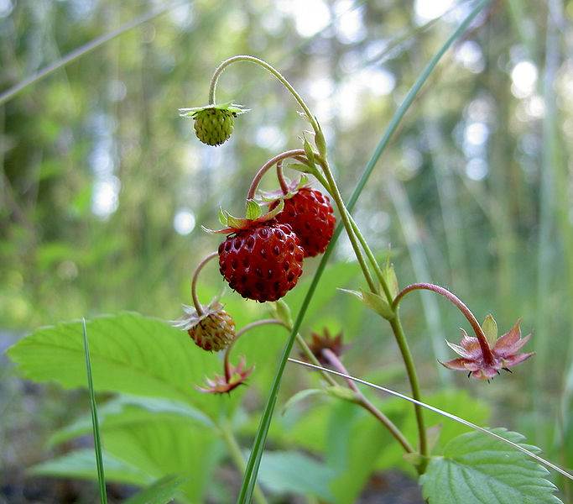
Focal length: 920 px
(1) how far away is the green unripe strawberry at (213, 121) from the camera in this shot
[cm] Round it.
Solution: 13
